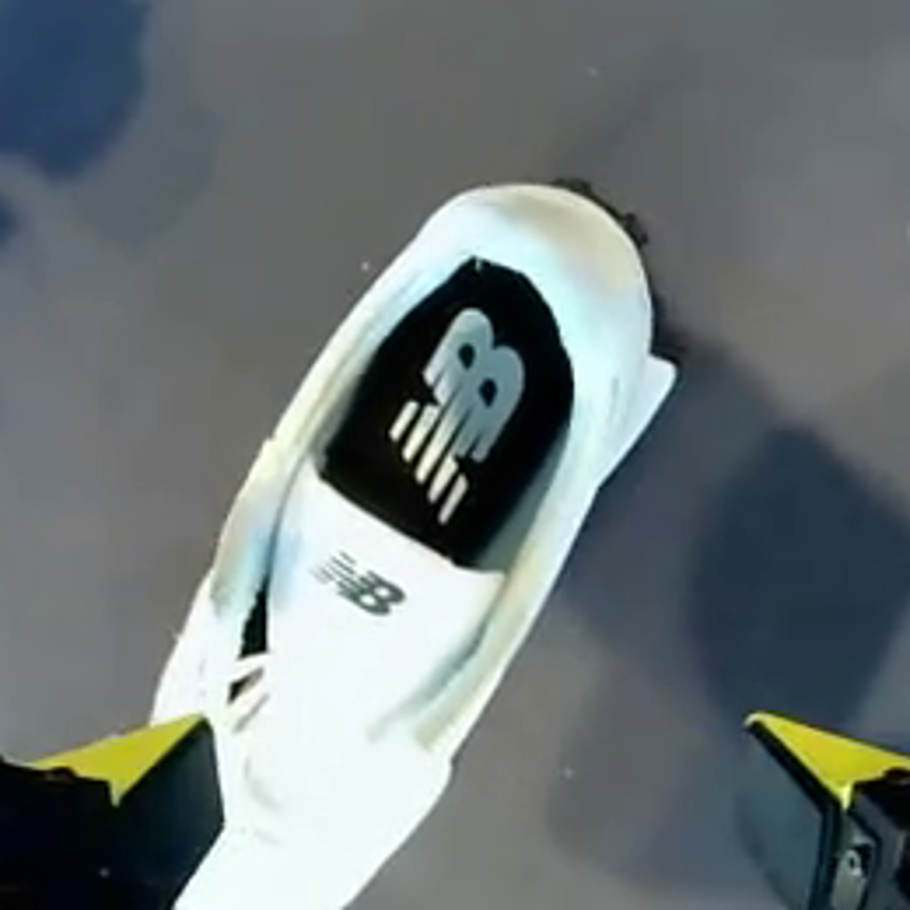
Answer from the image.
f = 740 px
1. Distance of the black insole from the lens?
Roughly 21.6 cm.
2. Does the tongue measure less than 9.9 cm from side to side?
Yes.
